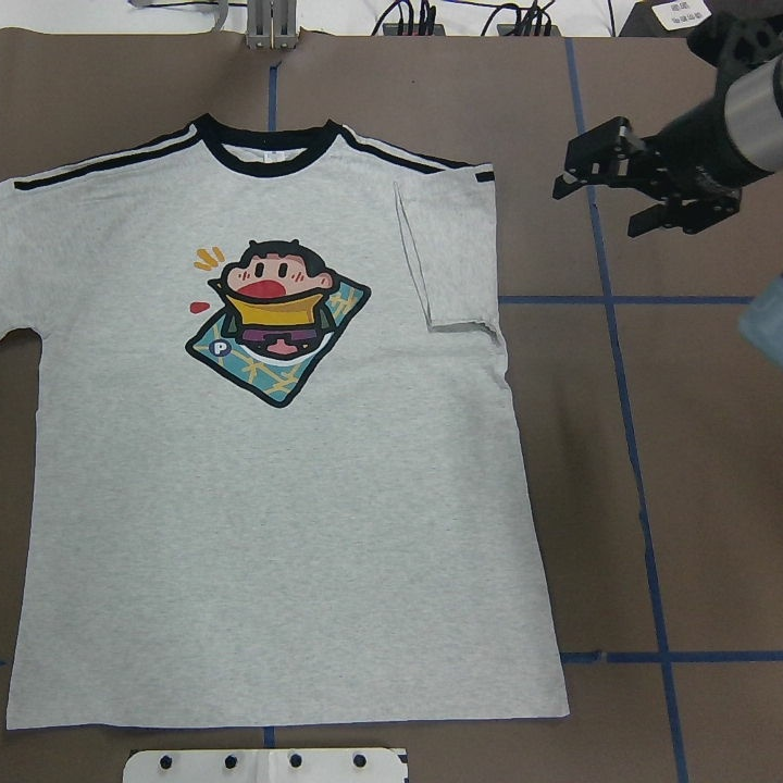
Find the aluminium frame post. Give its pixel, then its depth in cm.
(271, 24), 99.1 cm
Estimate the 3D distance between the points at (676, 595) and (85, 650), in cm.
60.5
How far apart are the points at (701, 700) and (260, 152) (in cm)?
78.6
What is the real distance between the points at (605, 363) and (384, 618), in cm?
38.5
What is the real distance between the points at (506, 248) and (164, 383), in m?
0.443
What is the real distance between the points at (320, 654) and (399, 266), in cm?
45.1
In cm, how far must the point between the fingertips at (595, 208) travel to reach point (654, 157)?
11.2
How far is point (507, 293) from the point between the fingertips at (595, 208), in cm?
18.2
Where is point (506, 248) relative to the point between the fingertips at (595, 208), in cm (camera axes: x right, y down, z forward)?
-3.2, 0.3, 19.2
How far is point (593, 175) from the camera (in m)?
0.668
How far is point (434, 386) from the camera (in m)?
0.859
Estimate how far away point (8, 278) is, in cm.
89.7
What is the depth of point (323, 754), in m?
0.712
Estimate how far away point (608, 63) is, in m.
1.028
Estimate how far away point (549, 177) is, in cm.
97.2
